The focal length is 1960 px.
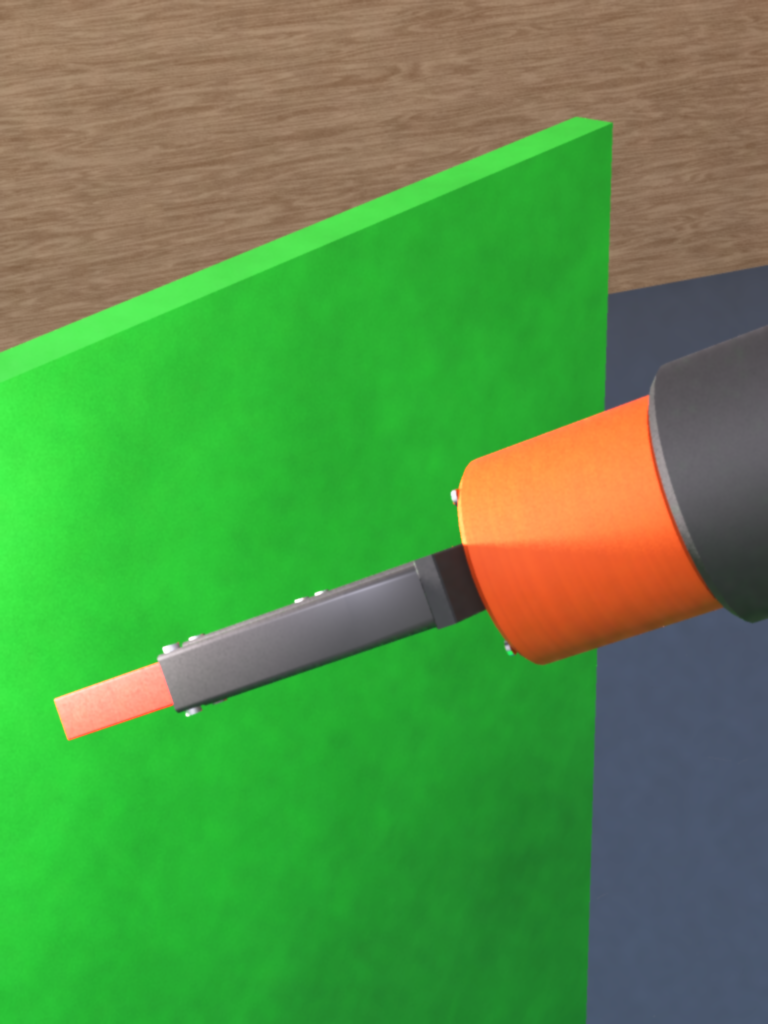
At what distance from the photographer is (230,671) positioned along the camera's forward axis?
1.695 ft

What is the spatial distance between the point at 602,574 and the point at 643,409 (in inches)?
1.75

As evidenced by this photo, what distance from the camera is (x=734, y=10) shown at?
12.828 ft

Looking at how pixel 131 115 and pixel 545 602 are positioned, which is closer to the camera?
pixel 545 602

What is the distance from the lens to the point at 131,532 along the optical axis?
2.319 ft

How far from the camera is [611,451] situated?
0.503 m

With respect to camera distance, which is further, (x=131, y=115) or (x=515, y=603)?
(x=131, y=115)

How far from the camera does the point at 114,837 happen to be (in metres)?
0.743

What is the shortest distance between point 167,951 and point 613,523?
369 millimetres

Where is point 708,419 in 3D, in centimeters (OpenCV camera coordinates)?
(8.0, -2.3, 48.5)

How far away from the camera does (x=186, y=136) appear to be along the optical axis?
11.584ft

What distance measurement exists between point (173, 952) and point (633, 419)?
0.380 meters

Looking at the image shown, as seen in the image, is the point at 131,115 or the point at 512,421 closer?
the point at 512,421

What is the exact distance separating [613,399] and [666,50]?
797mm

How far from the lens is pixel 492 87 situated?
3751mm

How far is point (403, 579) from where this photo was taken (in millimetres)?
501

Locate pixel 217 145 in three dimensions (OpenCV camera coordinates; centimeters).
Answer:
(-30.3, -66.6, 356.3)

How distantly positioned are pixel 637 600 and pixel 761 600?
3.2 centimetres

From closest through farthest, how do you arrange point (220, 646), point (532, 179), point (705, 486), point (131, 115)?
point (705, 486), point (220, 646), point (532, 179), point (131, 115)

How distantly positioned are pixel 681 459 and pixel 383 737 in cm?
41.9

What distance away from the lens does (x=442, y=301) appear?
83.1 cm

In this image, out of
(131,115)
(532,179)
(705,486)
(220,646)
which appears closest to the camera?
(705,486)

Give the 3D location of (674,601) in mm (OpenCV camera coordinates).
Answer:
(75, 23, 506)
